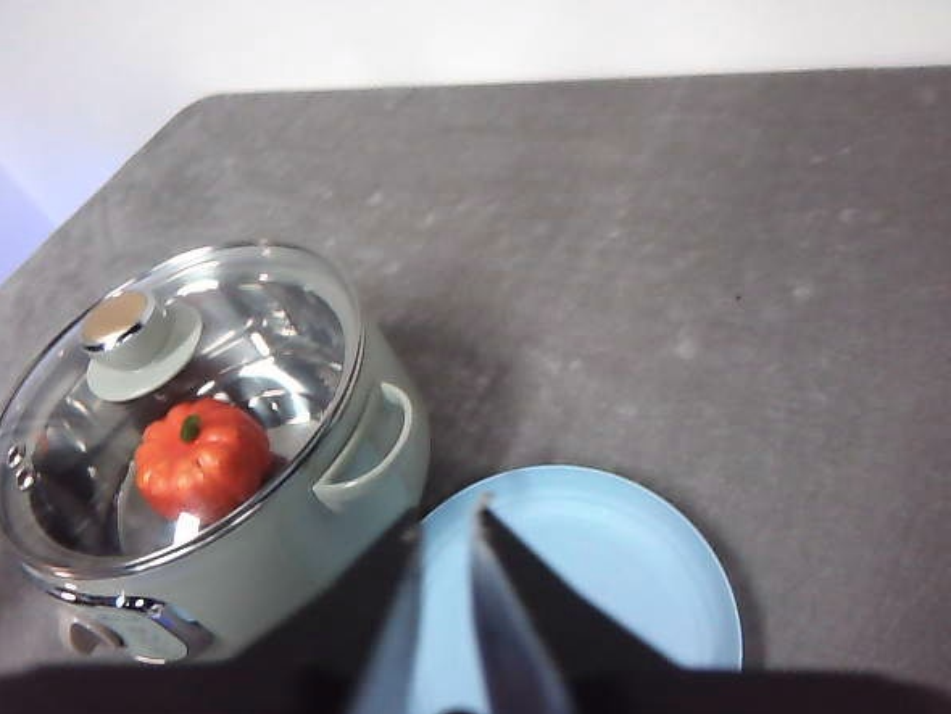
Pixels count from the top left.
In this image, should the gripper shift left or right to widen the gap between itself and the plate at pixel 613,564? Left
In the camera frame, which vertical direction should the end effector take to move away from the plate at pixel 613,564: up or down? Up
To narrow the gripper's gap from the lid, is a move to the left or to the right needed? Left
In the picture, does the orange-red pumpkin sit to the left or to the right of the jaws of the gripper? Left
To bring the lid over to the orange-red pumpkin, does the robot need to move it down or up in the image? Down
